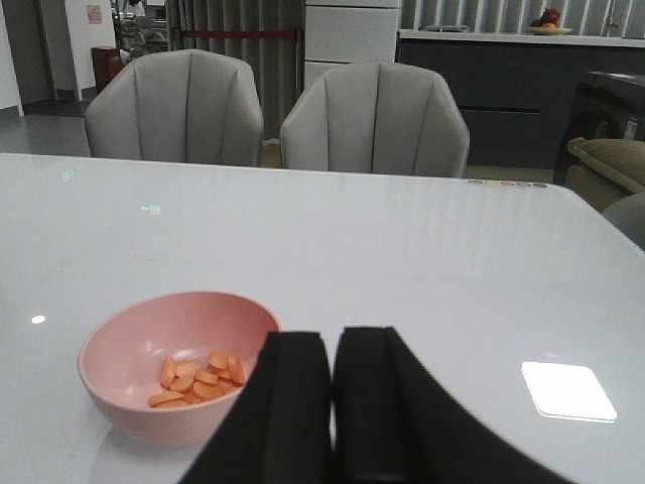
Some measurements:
Tell me the distance from the camera to the point at x=360, y=125. I need it in m. Digits only.
1.33
What's the distance from my viewpoint to the point at x=324, y=116? I need it in m. Digits only.
1.30
how much behind the point at x=181, y=292 is the point at x=287, y=311
I need it in m. Digits only.
0.09
What is the depth value of the point at x=203, y=90? I need it in m. Digits only.
1.38
